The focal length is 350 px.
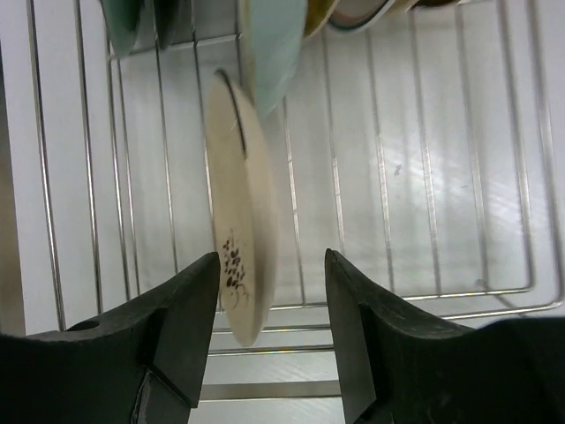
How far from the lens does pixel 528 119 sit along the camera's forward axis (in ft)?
0.788

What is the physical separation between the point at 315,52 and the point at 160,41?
0.396ft

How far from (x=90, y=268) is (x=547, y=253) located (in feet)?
1.116

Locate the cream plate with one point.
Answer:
[239, 265]

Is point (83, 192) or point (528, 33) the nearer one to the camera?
point (528, 33)

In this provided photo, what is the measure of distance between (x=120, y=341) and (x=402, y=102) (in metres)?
0.243

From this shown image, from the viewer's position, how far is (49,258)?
0.282 meters

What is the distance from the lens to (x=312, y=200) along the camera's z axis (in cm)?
25.6

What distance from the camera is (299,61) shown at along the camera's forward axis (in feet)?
0.846

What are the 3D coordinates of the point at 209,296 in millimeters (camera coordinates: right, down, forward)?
(-27, 29, 125)

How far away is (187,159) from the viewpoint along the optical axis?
10.55 inches

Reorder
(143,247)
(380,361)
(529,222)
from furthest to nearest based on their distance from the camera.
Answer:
(143,247)
(529,222)
(380,361)

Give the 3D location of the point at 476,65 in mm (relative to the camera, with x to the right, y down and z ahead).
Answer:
(136, -105, 244)

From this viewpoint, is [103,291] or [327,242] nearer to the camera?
[327,242]

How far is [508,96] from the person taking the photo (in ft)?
0.793

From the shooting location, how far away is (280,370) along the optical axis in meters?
0.259

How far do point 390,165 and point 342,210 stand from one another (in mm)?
47

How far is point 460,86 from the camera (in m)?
0.246
